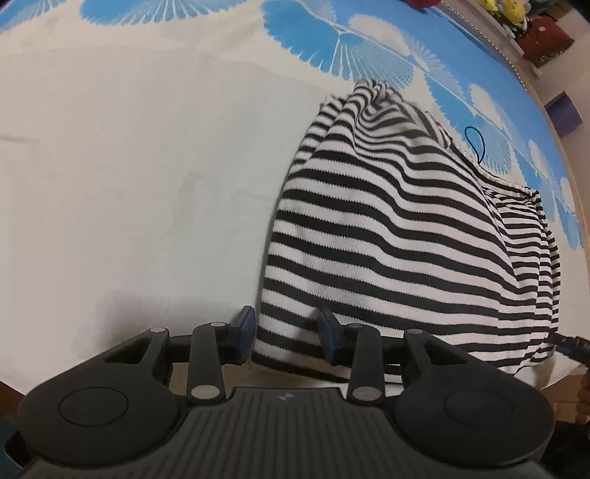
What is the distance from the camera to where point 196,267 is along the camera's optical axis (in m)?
0.169

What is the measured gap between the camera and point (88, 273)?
5.65 inches

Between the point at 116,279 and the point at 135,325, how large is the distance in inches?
1.26

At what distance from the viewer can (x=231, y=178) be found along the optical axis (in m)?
0.191

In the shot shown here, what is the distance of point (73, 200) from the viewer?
14.8cm

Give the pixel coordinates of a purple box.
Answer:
[562,114]

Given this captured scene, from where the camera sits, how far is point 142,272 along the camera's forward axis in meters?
0.157

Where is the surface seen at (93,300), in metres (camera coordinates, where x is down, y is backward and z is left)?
(0.035, -0.141, 0.127)

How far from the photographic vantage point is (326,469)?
0.127ft

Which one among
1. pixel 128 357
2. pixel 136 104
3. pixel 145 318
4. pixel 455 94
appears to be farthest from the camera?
pixel 455 94

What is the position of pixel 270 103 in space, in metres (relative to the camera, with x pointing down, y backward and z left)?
(-0.128, -0.220, 0.017)

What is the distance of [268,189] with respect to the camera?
198mm

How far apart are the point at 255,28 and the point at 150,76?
5.85 inches

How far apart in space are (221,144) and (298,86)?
4.36 inches

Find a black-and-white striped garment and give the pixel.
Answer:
(398, 236)

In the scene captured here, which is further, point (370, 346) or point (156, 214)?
point (156, 214)

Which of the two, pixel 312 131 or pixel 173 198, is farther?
pixel 312 131

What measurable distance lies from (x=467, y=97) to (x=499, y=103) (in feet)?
0.743

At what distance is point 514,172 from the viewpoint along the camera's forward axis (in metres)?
0.401
